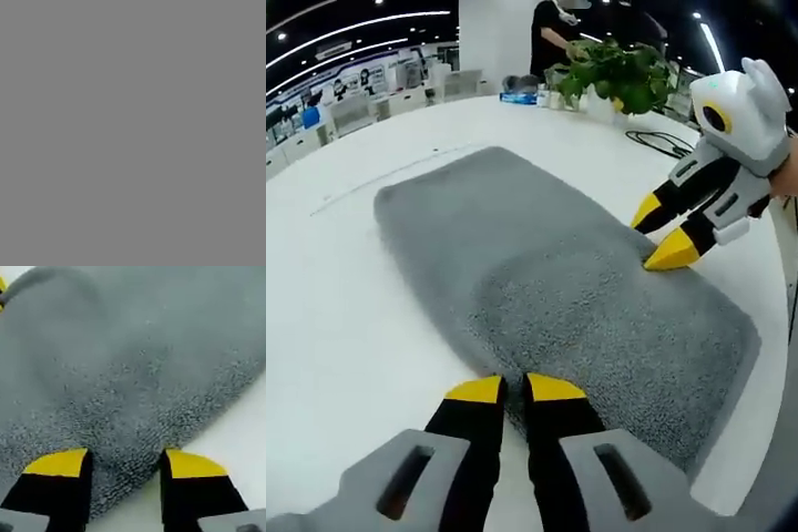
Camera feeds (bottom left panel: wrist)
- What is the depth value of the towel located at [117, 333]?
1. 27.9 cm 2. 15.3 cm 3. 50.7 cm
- 2
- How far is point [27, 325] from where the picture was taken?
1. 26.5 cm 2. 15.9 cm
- 2
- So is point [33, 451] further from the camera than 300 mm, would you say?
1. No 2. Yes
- 1
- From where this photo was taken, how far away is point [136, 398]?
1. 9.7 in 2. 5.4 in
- 2
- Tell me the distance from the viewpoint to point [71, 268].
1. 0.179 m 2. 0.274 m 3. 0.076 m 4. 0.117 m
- 1
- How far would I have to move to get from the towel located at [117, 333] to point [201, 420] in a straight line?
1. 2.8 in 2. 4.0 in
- 1
